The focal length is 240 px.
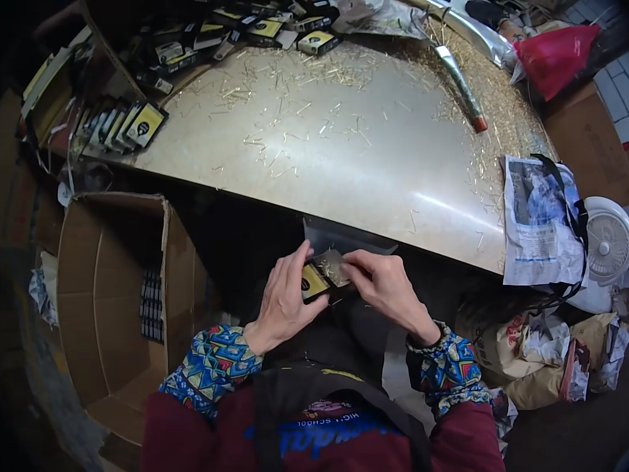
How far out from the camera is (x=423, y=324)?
273mm

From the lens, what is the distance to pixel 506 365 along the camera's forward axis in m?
0.570

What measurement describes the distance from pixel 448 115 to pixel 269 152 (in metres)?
0.354

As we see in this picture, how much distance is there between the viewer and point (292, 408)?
21.3 centimetres

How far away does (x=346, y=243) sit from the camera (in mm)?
376

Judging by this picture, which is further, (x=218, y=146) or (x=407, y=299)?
(x=218, y=146)

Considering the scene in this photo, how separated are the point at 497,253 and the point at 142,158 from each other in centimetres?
66.9

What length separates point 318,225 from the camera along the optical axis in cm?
36.8

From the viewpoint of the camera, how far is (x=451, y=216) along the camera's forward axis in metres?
0.362

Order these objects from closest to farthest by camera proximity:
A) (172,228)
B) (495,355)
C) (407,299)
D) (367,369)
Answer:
(407,299) < (172,228) < (367,369) < (495,355)

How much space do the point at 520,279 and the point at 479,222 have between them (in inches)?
5.88

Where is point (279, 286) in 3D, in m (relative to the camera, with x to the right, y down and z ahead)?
(-0.048, 0.070, 0.327)

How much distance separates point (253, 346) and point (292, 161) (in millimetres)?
273

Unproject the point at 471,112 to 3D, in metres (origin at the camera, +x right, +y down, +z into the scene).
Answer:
(0.316, -0.258, 0.371)

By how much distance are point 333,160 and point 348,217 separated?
0.091 meters

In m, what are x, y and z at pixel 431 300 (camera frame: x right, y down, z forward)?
(0.641, 0.358, 1.194)

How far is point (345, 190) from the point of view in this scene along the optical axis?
1.145 feet

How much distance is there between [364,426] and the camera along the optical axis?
0.207 metres

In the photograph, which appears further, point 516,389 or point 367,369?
point 516,389

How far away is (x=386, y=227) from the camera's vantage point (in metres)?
0.349

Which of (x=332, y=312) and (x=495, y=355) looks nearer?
(x=332, y=312)

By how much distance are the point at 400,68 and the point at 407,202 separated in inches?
11.89

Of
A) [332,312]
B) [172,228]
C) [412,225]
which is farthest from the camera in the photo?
[332,312]
